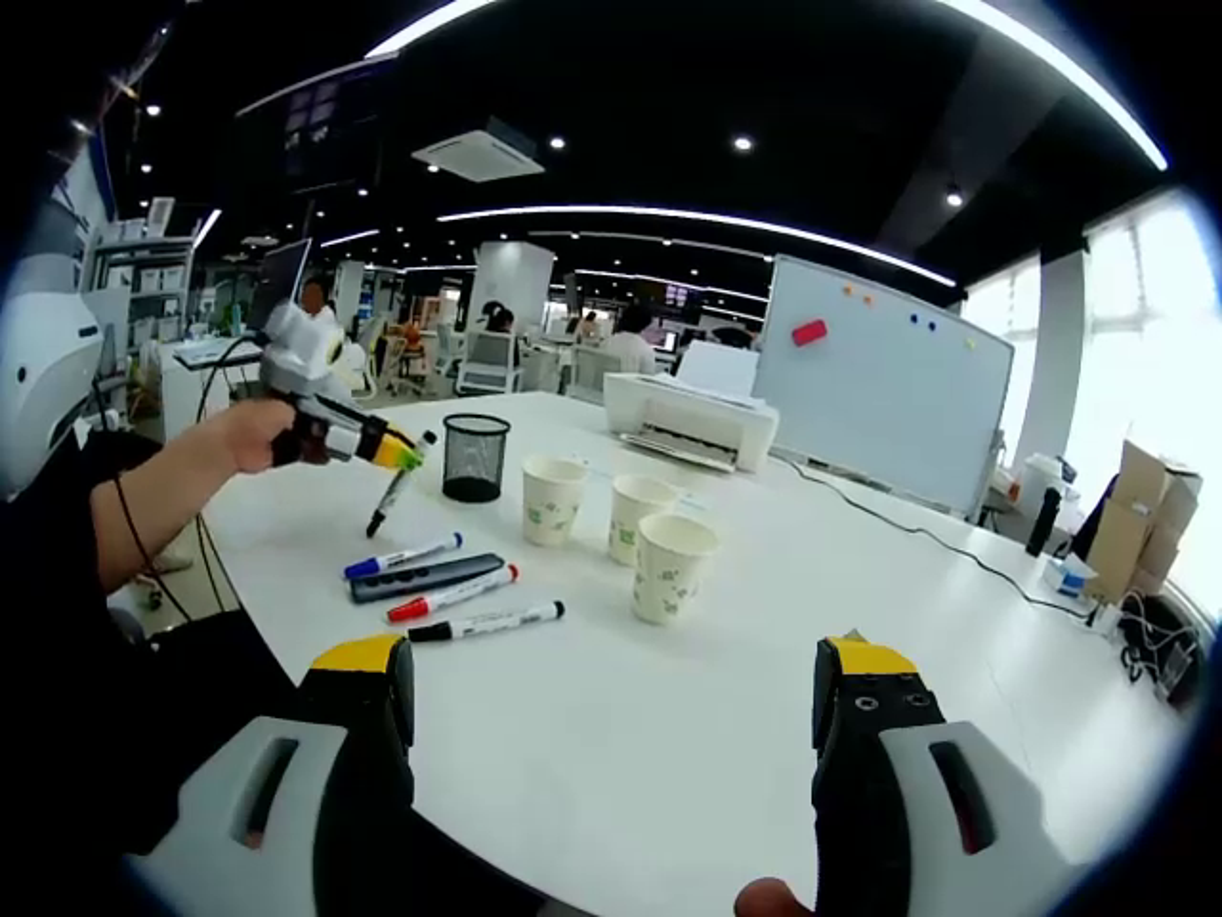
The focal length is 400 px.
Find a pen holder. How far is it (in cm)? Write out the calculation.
Location: (478, 438)
Edge pixels: (445, 458), (503, 458)
Apparent span = 503 − 445 = 58 px
Actual span ≈ 7.5 cm
Distance = focal length × actual span / apparent span = 400 × 7.5 / 58 = 51.7 cm
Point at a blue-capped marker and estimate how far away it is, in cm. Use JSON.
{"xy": [367, 568], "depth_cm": 30.3}
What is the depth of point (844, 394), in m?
1.059
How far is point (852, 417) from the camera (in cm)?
106.2
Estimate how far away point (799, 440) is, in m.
1.142
